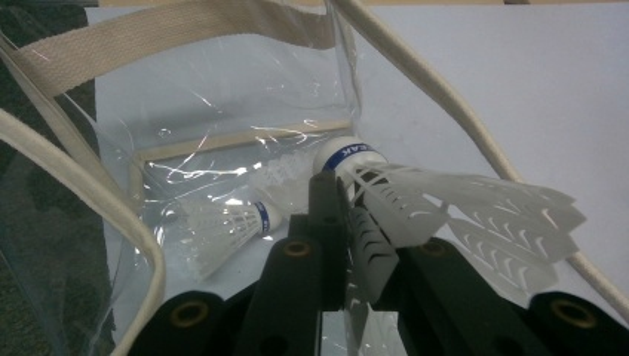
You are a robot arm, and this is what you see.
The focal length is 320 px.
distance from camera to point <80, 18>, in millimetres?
296 millimetres.
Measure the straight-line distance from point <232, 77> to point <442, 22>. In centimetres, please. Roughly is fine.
27 centimetres.
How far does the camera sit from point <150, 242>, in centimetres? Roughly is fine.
10 centimetres.
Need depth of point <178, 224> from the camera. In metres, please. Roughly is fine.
0.26 metres.
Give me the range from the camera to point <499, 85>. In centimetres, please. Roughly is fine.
39 centimetres.
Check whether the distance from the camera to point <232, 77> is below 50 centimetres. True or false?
True.
